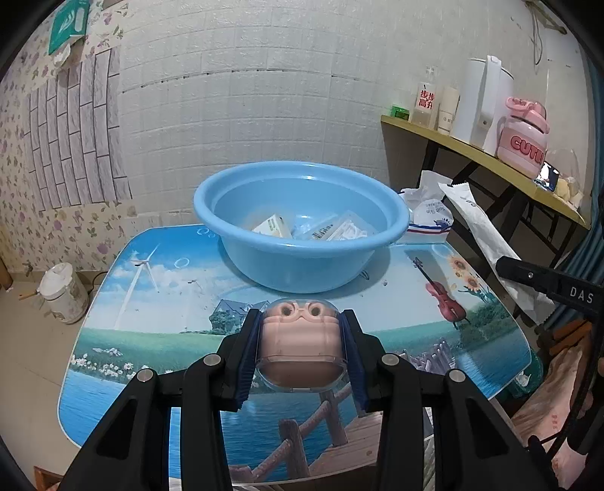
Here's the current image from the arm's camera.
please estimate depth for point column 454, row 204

approximately 201 millimetres

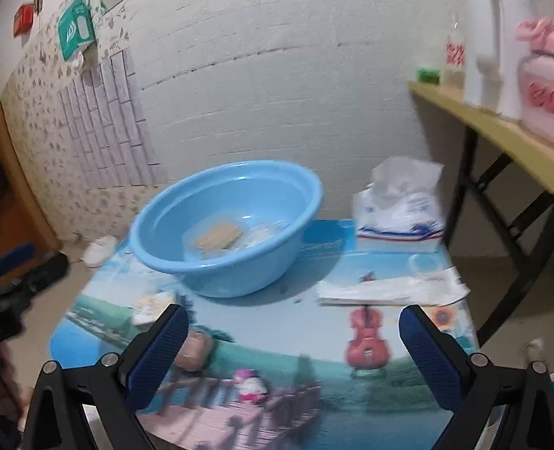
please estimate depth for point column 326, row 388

approximately 191 millimetres

